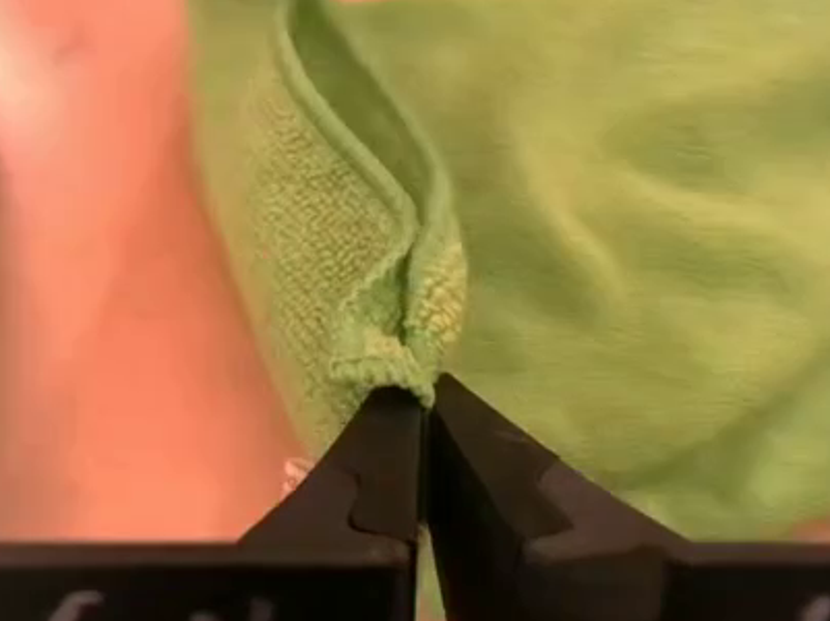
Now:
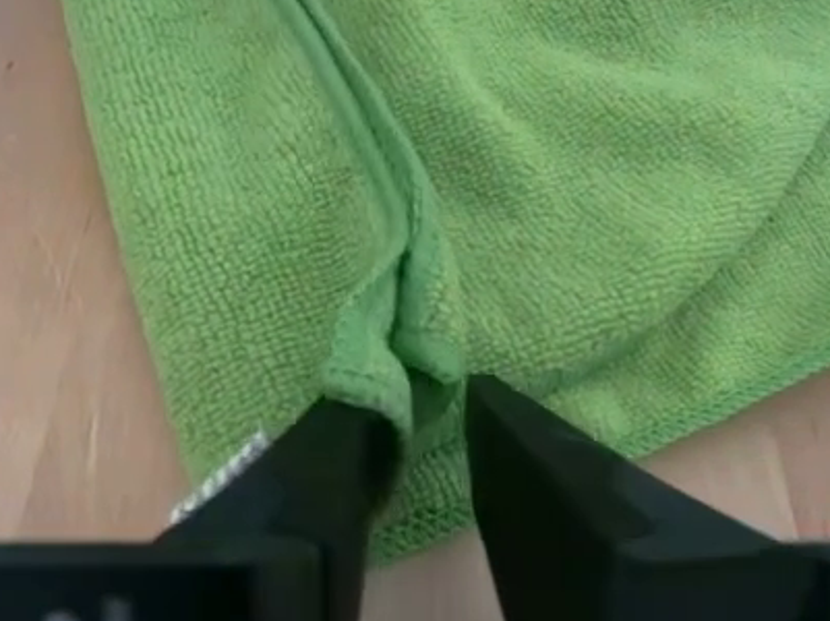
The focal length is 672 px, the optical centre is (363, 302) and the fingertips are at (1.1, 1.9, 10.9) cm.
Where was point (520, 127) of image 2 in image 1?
[598, 248]
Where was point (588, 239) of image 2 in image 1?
[652, 354]
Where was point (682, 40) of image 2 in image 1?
[755, 177]
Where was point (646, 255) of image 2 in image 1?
[706, 374]
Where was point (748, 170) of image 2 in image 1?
[811, 302]
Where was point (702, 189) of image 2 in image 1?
[765, 316]
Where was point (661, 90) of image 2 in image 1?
[732, 221]
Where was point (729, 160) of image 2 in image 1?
[793, 291]
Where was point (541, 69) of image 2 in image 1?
[621, 196]
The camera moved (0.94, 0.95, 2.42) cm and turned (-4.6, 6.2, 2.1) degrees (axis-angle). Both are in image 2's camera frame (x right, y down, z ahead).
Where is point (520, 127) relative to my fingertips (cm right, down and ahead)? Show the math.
Match in image 1: (598, 248)
Lens distortion: small
Corrected for the turn = (598, 248) rotated by (4.6, -6.2, -2.1) degrees = (518, 189)
Parallax in y = 189 - 127 = 62 px
Pixels from centre = 189 - 302 = -113 px
Depth = (focal length * move down - pixels from centre * move ahead) / parallax = (672 * 0.95 - (-113) * 2.42) / 62 = (638.4 - (-273.46)) / 62 = 911.86 / 62 = 14.7 cm
Right of the camera = (x - centre x) * depth / focal length = (520 - 363) * 14.7 / 672 = 3.4 cm
Down from the camera = (y - centre y) * depth / focal length = (127 - 302) * 14.7 / 672 = -3.8 cm
From the fingertips = (right, down, depth) - fingertips = (3.4, -3.8, 14.7) - (1.1, 1.9, 10.9) = (2.3, -5.7, 3.8) cm
Is that point where the fingertips would close? no
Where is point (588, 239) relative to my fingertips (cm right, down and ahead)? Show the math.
Match in image 1: (652, 354)
Lens distortion: small
Corrected for the turn = (652, 354) rotated by (4.6, -6.2, -2.1) degrees = (569, 290)
Parallax in y = 290 - 239 = 51 px
Pixels from centre = 290 - 302 = -12 px
Depth = (focal length * move down - pixels from centre * move ahead) / parallax = (672 * 0.95 - (-12) * 2.42) / 51 = (638.4 - (-29.04)) / 51 = 667.44 / 51 = 13.1 cm
Right of the camera = (x - centre x) * depth / focal length = (588 - 363) * 13.1 / 672 = 4.4 cm
Down from the camera = (y - centre y) * depth / focal length = (239 - 302) * 13.1 / 672 = -1.2 cm
From the fingertips = (right, down, depth) - fingertips = (4.4, -1.2, 13.1) - (1.1, 1.9, 10.9) = (3.3, -3.1, 2.2) cm
Is that point where the fingertips would close? no
